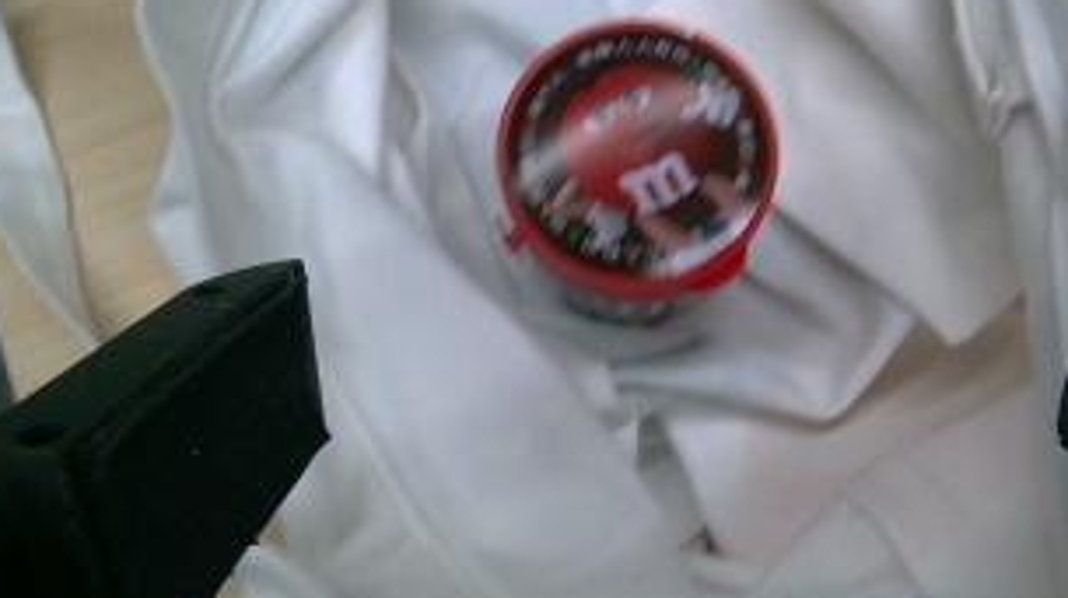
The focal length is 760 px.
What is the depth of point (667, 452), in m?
0.210
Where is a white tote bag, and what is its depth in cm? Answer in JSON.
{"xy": [747, 505], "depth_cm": 20.7}
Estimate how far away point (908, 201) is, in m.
0.230
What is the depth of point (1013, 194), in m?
0.191
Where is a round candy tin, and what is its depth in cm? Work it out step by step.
Position in the image: (639, 131)
Edges: (502, 171), (775, 171)
Apparent size = 775 - 502 = 273 px
Actual size ~ 6.1 cm
Distance from the camera = focal length * actual size / apparent size = 760 * 6.1 / 273 = 17.0 cm
